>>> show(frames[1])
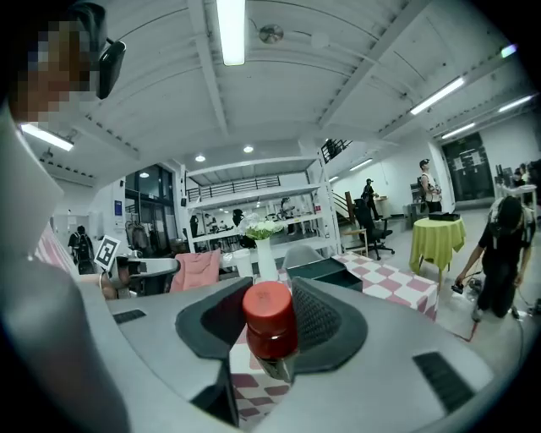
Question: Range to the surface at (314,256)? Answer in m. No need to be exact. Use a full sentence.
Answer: From where the picture was taken, the surface at (314,256) is about 1.1 metres away.

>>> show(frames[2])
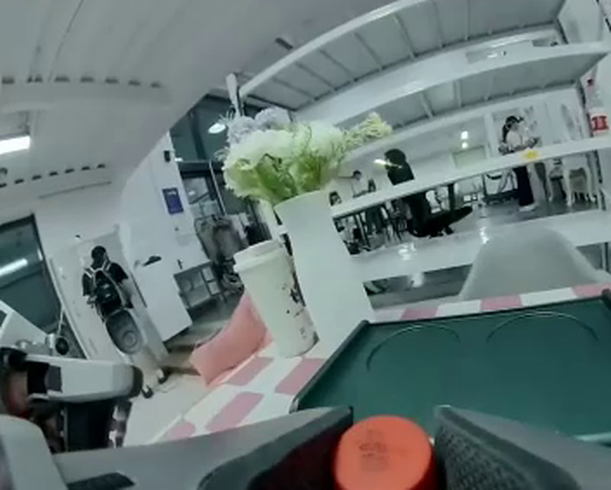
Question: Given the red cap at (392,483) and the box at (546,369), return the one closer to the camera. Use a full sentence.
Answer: In the comparison between the red cap at (392,483) and the box at (546,369), the closer to the camera is the red cap.

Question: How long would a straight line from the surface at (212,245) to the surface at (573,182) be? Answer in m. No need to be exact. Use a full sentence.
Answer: In the real scene, the surface at (212,245) and the surface at (573,182) are separated by 6.0 metres, point to point.

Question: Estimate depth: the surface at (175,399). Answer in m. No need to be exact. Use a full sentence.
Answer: The surface at (175,399) sits 2.3 metres from the camera.

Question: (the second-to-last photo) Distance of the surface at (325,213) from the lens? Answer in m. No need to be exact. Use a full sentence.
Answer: The surface at (325,213) is at a depth of 2.0 metres.

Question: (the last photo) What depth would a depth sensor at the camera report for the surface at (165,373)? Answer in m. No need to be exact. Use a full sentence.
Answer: Relative to the camera, the surface at (165,373) sits at a depth of 2.9 metres.

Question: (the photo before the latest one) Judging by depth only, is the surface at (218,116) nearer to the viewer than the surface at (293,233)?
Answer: yes

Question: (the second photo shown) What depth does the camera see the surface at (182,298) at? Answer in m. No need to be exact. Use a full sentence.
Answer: The z-distance from the camera to the surface at (182,298) is 4.2 metres.

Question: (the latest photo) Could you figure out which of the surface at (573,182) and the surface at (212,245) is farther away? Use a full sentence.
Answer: Between the surface at (573,182) and the surface at (212,245), the one lying at greater depth is the surface at (212,245).

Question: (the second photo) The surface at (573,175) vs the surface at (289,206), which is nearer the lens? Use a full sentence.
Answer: Of the surface at (573,175) and the surface at (289,206), the lower depth value goes to the surface at (289,206).

